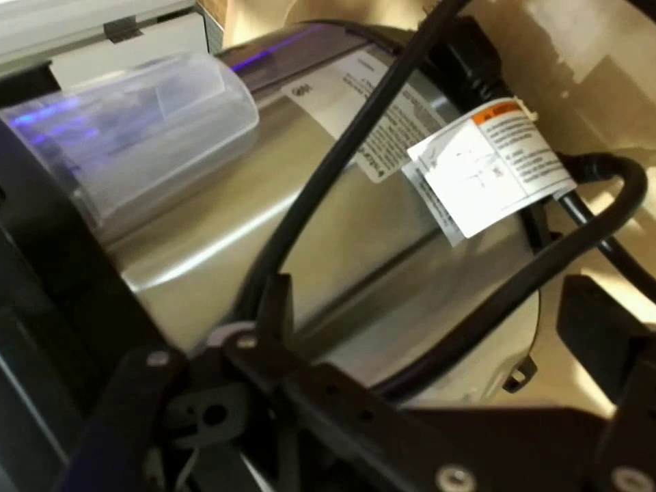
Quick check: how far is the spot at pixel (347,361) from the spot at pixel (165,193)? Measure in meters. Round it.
0.09 m
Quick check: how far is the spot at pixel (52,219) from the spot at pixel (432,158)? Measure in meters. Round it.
0.14 m
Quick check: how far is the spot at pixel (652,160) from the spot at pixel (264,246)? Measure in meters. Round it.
0.18 m
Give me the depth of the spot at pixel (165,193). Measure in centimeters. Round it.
17 cm
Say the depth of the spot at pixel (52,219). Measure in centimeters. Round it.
14 cm
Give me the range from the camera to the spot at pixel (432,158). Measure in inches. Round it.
8 in
